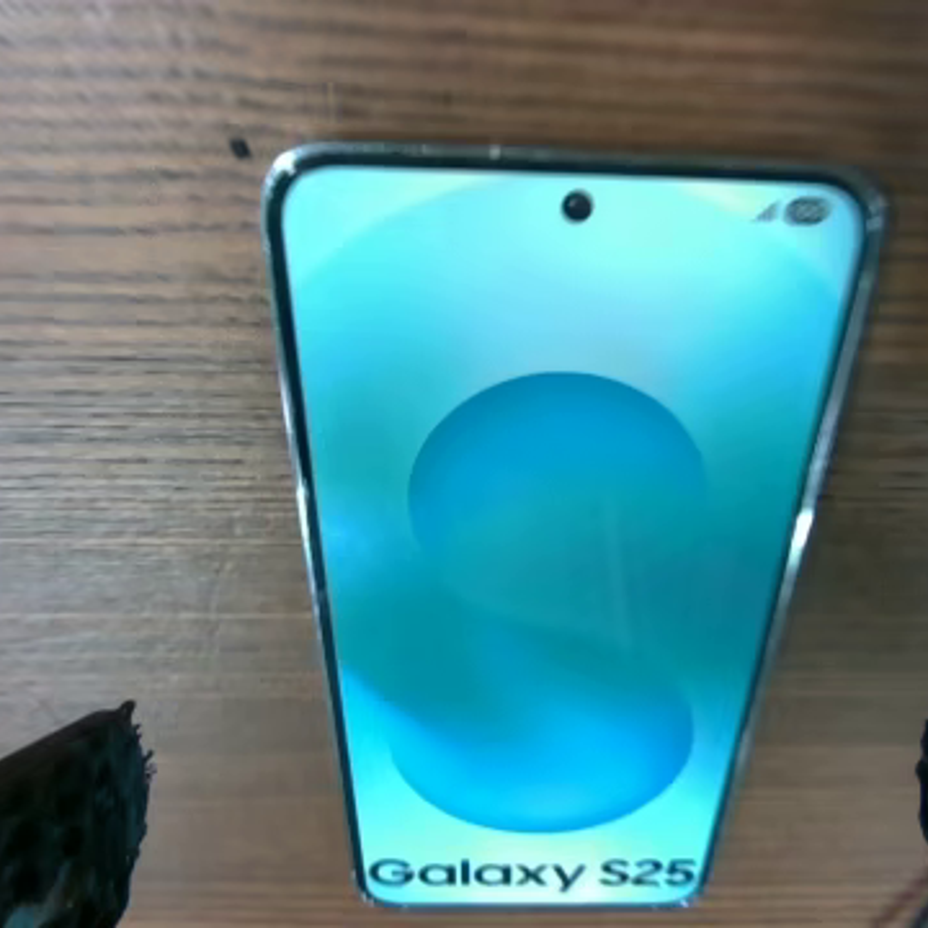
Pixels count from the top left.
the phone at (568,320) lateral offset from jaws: Right: 0.1 in
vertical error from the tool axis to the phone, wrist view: Up: 1.7 in
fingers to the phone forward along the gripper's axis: 1.1 in
